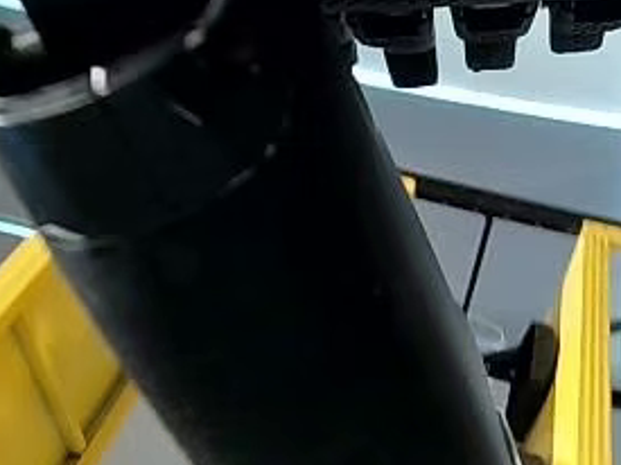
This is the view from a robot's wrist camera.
**Find the depth of pixel <165, 314>. Measure in inches. Just the number.**
2.6

**What's the depth to pixel <168, 382> in inches? Just the number.**
2.8

**Check: pixel <172, 389> nearer than 1.8 inches to camera? Write 1 for yes and 0 for no.**
0

**Between pixel <165, 314> and pixel <281, 357>, how far is it in inches? Just the number.**
0.4

